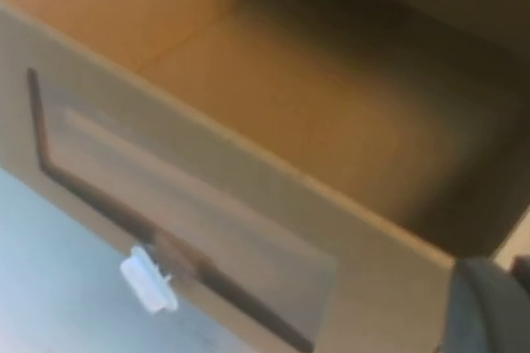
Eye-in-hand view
width of the handle: 2 cm
lens-to-handle distance: 39 cm
